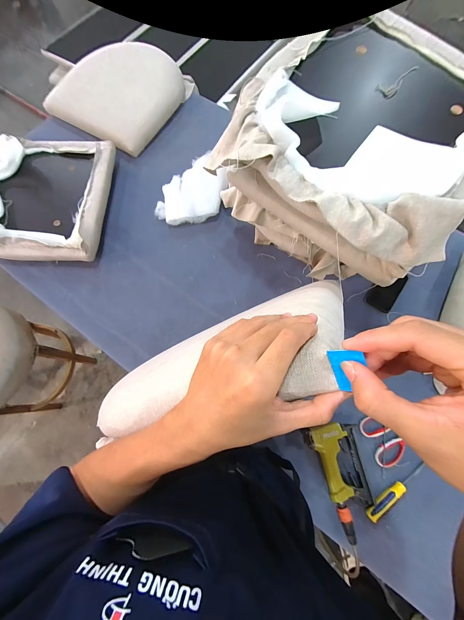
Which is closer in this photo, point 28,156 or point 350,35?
point 350,35

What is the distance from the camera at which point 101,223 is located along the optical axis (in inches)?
32.02

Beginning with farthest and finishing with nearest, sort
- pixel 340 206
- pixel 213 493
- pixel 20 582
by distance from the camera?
pixel 340 206
pixel 213 493
pixel 20 582

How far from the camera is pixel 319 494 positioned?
24.59 inches

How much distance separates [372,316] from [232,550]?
726mm

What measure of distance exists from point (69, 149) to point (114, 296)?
554 millimetres

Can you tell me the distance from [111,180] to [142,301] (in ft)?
1.534

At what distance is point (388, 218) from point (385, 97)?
276 millimetres

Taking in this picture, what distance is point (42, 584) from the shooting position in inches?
6.24

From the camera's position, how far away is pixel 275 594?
0.604 ft

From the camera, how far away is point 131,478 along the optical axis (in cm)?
24.7

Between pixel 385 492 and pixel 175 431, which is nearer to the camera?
pixel 175 431

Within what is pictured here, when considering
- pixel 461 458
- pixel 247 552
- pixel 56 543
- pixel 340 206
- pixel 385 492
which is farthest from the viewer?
pixel 385 492

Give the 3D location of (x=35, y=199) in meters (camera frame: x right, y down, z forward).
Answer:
(-0.648, -0.363, 0.819)

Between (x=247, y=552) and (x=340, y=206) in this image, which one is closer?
(x=247, y=552)

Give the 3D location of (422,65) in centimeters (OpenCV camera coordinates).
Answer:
(36.5, -46.8, 47.7)

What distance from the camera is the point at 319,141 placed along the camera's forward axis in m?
0.454

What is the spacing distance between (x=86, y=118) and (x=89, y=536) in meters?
1.192

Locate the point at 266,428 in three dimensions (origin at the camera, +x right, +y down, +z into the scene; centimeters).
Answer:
(2.8, 9.4, 19.8)

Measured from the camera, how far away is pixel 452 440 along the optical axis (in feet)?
0.460

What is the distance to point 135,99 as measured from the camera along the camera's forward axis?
0.905 meters

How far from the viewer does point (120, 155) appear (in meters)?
0.915

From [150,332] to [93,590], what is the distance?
0.613m
